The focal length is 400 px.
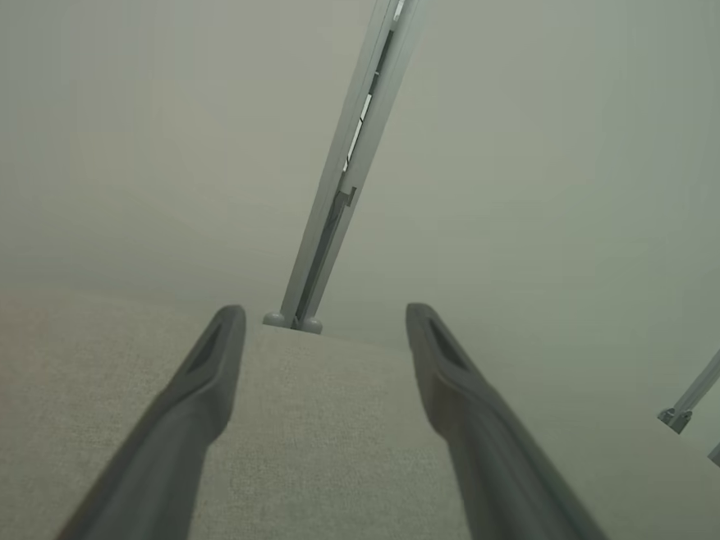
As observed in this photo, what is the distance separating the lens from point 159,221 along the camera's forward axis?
2.054ft

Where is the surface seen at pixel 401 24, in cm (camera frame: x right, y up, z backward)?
(6.1, 36.0, -60.5)

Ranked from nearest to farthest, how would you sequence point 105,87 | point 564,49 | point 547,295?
point 105,87 → point 564,49 → point 547,295

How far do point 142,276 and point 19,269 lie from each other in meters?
0.190

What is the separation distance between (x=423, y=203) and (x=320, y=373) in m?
0.426

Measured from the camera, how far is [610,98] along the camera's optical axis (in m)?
0.705

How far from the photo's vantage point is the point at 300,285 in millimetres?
732

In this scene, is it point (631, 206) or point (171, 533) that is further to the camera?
point (631, 206)

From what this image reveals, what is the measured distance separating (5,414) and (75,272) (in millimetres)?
484

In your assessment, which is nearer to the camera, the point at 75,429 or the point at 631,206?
the point at 75,429

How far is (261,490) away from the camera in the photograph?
23.8 centimetres

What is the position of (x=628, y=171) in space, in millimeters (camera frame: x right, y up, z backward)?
(487, 178, -762)

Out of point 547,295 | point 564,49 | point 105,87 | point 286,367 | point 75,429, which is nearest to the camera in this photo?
point 75,429

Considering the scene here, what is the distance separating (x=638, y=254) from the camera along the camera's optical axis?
0.835m

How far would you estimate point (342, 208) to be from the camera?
70.1cm

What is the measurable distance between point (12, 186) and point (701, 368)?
1.454 m

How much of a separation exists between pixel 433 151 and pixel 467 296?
0.955ft

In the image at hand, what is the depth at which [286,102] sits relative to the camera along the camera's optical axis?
60.3 cm

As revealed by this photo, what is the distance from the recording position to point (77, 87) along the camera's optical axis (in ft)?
1.736

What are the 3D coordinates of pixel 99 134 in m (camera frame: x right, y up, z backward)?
(-0.374, 0.197, -0.558)

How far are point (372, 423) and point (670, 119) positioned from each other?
0.774m

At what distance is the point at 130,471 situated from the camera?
2.29 inches

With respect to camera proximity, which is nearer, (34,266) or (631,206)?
(34,266)
